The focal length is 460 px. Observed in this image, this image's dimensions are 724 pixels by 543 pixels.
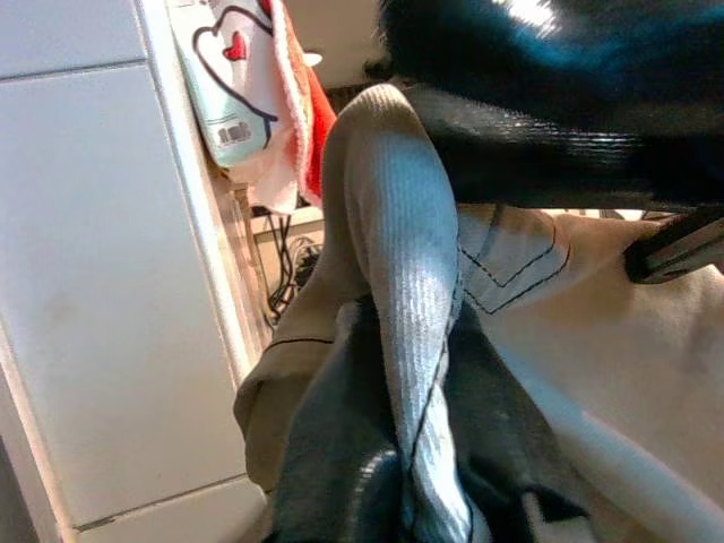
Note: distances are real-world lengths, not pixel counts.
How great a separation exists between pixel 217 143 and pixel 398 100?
1.393 feet

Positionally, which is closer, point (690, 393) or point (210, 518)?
point (690, 393)

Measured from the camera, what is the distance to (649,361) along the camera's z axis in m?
0.111

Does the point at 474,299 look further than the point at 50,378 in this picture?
No

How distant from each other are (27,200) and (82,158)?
0.041m

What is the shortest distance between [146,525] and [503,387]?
0.325 metres

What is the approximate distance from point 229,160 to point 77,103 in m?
0.175

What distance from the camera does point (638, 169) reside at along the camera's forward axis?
0.088 metres

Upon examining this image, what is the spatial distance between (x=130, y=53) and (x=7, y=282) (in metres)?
0.174

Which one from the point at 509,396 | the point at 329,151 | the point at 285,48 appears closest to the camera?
the point at 509,396

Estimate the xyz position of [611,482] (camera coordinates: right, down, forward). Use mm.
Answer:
(48, 42, 90)

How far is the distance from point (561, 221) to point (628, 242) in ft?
0.066

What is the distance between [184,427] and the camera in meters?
0.296

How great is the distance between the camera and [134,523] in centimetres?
29.7

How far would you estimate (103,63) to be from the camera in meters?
0.313

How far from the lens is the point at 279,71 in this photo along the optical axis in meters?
0.466

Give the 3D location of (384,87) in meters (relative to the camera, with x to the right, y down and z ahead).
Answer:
(0.003, -0.031, 0.078)

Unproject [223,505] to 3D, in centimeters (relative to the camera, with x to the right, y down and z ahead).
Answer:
(-9.6, 15.8, 30.9)

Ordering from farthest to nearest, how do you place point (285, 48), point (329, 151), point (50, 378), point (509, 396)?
point (285, 48) > point (50, 378) > point (329, 151) > point (509, 396)

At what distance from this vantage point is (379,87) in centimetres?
7.9

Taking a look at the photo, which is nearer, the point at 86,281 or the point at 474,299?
the point at 474,299

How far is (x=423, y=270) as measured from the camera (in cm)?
6.2

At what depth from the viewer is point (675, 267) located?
109 millimetres
